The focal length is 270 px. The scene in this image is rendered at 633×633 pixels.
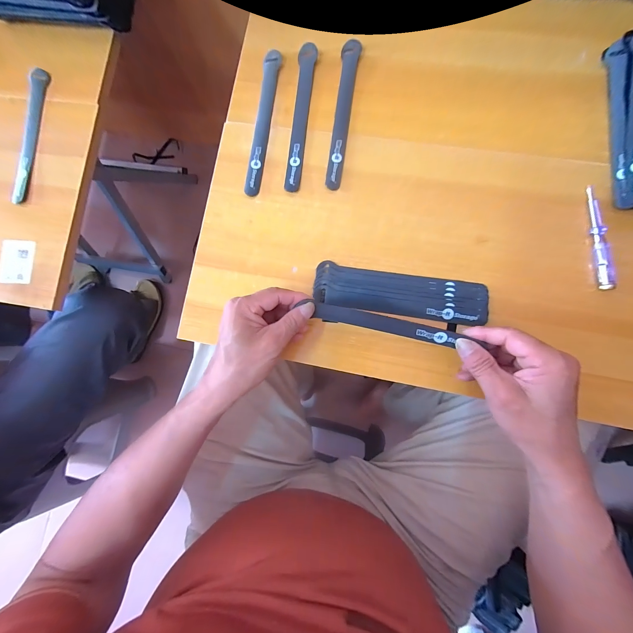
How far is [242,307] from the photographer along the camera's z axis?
259mm

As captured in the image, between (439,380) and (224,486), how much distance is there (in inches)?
12.19

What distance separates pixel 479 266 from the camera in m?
0.323

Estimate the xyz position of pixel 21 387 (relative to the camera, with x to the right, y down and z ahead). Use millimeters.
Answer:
(-491, 119, 448)

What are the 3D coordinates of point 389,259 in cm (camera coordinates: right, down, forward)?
(9.1, -7.2, 33.5)

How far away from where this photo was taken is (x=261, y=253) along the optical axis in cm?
35.1

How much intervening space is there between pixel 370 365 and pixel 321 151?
0.919 ft

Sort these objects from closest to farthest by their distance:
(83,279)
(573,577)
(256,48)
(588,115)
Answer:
(573,577)
(588,115)
(256,48)
(83,279)

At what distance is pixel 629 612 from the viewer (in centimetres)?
21.9

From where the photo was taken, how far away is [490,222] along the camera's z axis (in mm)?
326

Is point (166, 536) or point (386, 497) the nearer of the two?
point (386, 497)

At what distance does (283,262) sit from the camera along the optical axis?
348 mm

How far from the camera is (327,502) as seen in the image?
1.044ft

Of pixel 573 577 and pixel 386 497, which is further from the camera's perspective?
pixel 386 497

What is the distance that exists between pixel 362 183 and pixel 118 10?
43.2cm

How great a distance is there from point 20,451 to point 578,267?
856mm

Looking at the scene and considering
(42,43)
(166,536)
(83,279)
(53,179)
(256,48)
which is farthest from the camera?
(83,279)

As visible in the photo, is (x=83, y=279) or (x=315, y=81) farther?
(x=83, y=279)

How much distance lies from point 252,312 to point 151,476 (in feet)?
0.608

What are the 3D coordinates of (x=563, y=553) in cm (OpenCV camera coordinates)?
(21.5, 20.6, 23.5)

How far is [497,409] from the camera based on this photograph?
0.777 ft

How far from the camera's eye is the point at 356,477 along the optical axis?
409 millimetres

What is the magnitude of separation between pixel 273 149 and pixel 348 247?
0.166 m
